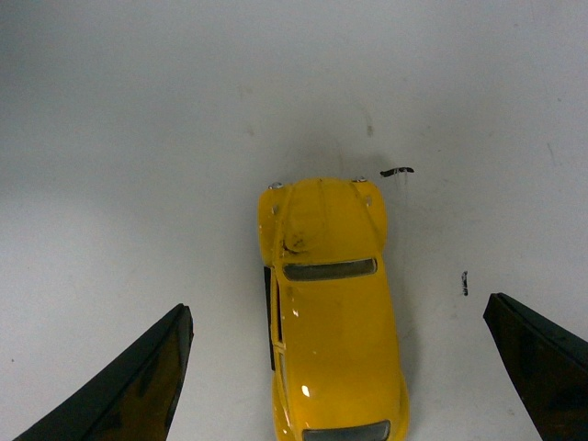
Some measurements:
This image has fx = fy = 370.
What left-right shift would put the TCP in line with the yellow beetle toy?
right: 0.3 cm
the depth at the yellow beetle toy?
11.0 cm
